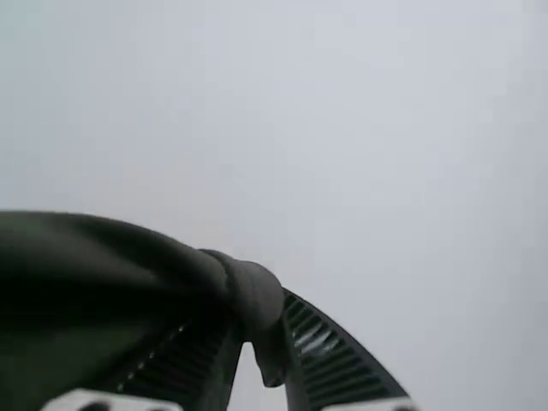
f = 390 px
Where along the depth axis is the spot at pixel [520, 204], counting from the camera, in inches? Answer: 17.1
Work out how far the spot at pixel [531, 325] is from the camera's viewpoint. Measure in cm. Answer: 45.3
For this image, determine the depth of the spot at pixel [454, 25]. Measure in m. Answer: 0.411
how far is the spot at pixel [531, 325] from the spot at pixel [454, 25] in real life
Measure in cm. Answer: 35.2
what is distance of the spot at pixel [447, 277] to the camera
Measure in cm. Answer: 43.4
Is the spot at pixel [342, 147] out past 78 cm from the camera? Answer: No.
